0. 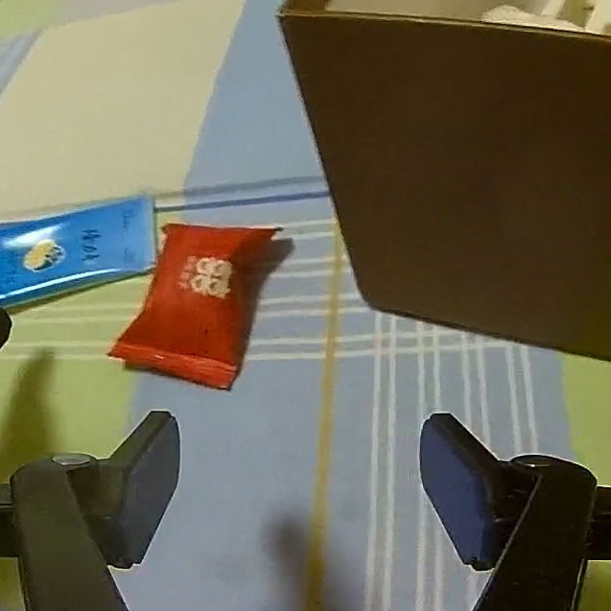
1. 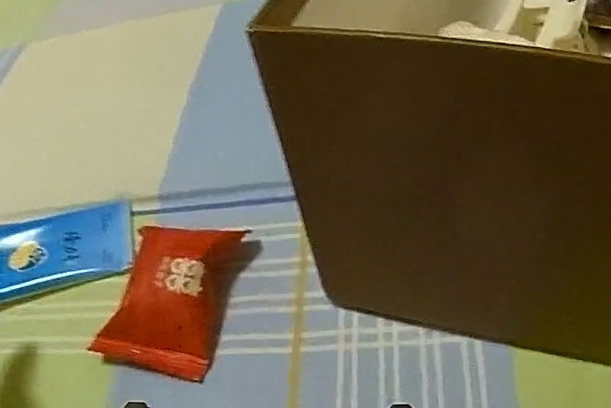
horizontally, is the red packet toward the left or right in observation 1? left
